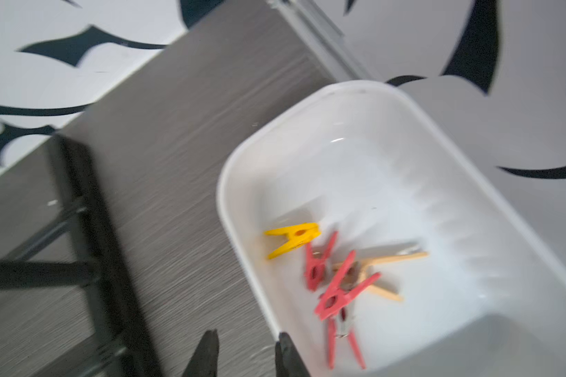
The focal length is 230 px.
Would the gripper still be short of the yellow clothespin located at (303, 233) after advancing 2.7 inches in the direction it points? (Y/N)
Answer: Y.
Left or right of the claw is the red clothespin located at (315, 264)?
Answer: Right.
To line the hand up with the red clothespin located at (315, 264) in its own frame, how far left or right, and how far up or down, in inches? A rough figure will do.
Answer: It's 2 inches right and 2 inches down in the gripper's frame.
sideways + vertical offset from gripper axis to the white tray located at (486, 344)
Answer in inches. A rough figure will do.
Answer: The in-plane displacement from the gripper axis to the white tray located at (486, 344) amounts to 7 inches right and 3 inches down.
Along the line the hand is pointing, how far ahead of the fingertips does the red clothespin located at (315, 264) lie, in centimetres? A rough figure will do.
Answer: 11 centimetres.
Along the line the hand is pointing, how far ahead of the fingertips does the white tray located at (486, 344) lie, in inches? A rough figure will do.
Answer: 2 inches.
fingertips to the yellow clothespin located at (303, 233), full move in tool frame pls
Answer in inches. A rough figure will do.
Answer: 2 inches right, 1 inch down, 5 inches forward.
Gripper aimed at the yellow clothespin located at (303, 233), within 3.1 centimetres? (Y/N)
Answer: N.
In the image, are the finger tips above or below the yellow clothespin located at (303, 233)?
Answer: The finger tips appear below the yellow clothespin located at (303, 233) in the image.
